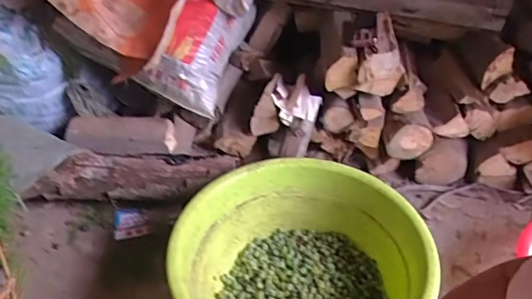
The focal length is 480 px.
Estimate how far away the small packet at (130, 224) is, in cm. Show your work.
Edge pixels: (113, 225), (151, 225)
True span ≈ 9.0 cm
Span in the image = 151 − 113 = 38 px
Distance from the camera = focal length × true span / span in the image = 480 × 9.0 / 38 = 113.7 cm
